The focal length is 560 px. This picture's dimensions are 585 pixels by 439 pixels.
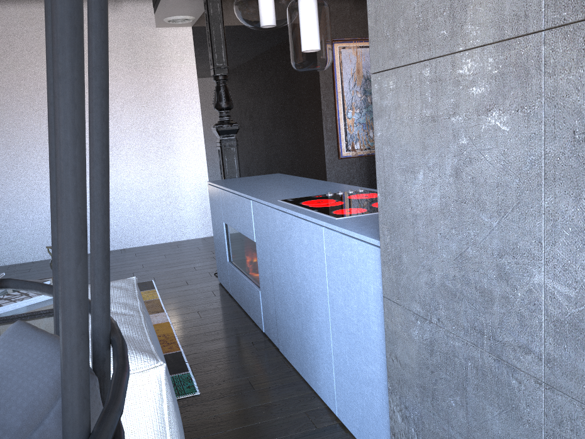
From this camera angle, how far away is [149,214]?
21.1 feet

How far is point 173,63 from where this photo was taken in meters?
6.32

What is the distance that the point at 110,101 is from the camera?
6.15m

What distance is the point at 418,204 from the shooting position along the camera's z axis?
147 centimetres

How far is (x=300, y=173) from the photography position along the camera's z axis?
315 inches

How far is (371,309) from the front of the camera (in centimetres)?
185

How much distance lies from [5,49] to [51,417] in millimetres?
6446

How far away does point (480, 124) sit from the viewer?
119 cm

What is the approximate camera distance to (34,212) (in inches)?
238

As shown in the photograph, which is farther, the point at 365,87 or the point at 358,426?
the point at 365,87

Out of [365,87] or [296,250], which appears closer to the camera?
[296,250]

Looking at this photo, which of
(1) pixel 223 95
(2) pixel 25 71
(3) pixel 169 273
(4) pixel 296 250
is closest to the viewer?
(4) pixel 296 250

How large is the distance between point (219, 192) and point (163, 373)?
270 centimetres

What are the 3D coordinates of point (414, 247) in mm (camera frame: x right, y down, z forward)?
(330, 76, 1515)

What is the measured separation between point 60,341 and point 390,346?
5.19 ft

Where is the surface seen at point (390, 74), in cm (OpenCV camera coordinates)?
(27, -39, 152)

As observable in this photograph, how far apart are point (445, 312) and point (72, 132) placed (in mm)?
1308

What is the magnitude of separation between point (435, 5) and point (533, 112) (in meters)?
0.40

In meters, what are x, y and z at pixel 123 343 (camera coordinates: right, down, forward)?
(-0.11, 0.08, 0.35)

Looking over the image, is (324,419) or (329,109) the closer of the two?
(324,419)

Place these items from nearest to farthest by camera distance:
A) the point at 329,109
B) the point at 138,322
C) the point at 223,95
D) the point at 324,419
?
the point at 138,322
the point at 324,419
the point at 223,95
the point at 329,109

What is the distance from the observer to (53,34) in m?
0.21

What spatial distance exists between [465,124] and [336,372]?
132cm
